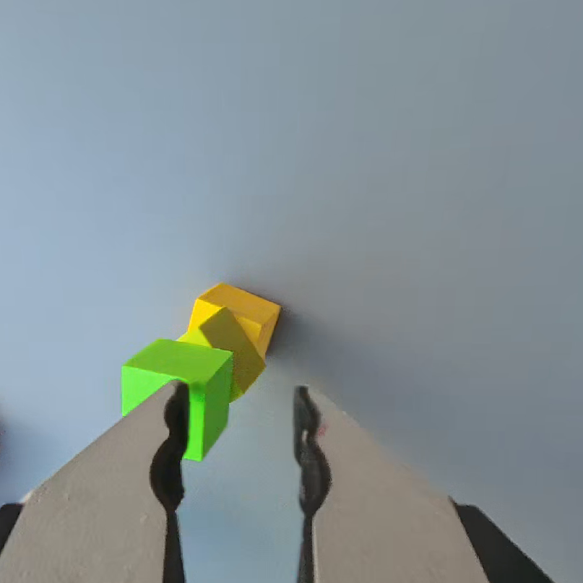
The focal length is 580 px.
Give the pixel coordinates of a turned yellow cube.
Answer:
(230,344)

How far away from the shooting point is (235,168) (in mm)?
232

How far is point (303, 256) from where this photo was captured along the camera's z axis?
235mm

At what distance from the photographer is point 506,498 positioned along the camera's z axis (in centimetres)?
24.2

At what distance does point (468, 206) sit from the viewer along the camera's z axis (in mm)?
239

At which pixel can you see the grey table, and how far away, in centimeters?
(226, 51), 23.2 centimeters

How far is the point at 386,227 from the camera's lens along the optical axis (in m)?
0.237

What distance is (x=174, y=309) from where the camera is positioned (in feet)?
0.757

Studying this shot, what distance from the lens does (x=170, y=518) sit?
3.54 inches

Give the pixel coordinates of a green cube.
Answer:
[151, 385]
